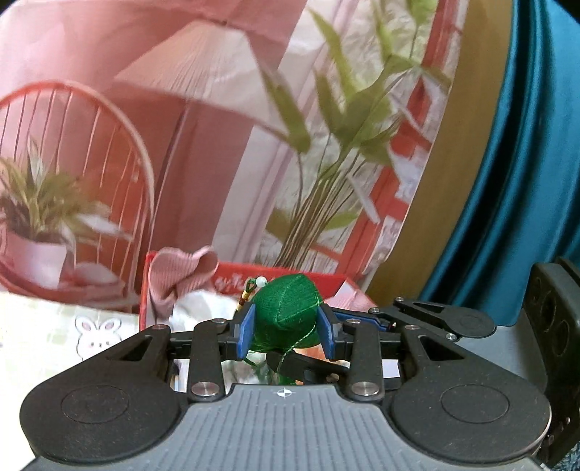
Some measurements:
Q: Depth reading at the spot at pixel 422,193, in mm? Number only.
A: 582
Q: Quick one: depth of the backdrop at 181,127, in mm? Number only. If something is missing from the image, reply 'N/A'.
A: 331
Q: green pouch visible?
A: Yes
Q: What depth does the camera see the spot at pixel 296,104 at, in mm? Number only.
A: 379
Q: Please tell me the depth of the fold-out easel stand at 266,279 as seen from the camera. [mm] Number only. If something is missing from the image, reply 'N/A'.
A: N/A
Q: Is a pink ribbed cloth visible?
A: Yes
